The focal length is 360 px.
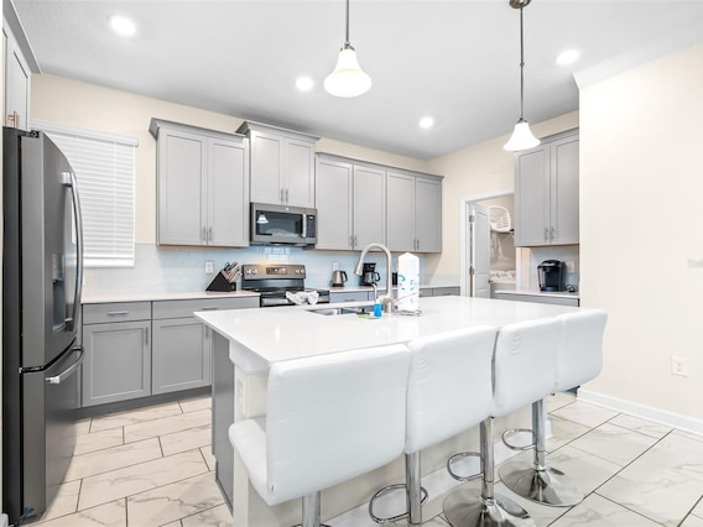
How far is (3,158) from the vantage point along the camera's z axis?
152 cm

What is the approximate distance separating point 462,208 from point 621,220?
7.41ft

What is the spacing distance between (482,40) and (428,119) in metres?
1.44

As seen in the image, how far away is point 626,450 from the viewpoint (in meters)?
2.41

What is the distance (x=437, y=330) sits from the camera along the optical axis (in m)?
1.47

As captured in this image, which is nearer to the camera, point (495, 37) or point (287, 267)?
point (495, 37)

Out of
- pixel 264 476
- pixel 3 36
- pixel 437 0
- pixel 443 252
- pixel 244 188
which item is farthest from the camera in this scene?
pixel 443 252

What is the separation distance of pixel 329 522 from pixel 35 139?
212 centimetres

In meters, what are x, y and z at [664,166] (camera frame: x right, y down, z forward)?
(2.32, -0.73, 2.83)

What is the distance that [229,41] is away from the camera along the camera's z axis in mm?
2648

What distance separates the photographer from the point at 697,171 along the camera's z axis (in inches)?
105

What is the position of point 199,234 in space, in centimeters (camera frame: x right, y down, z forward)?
(-147, -28, 346)

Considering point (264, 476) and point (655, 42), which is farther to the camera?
point (655, 42)

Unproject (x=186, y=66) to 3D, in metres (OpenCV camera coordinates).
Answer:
(-1.37, -1.63, 2.94)

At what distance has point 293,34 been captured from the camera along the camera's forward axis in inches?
102

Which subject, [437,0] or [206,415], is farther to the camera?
[206,415]

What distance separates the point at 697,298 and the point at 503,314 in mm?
1776

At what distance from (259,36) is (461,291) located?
3.97 meters

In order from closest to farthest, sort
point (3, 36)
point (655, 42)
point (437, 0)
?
point (3, 36) < point (437, 0) < point (655, 42)

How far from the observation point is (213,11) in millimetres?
2334

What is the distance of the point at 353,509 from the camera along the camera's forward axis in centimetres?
160

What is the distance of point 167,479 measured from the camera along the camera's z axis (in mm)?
1981

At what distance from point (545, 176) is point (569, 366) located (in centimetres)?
273
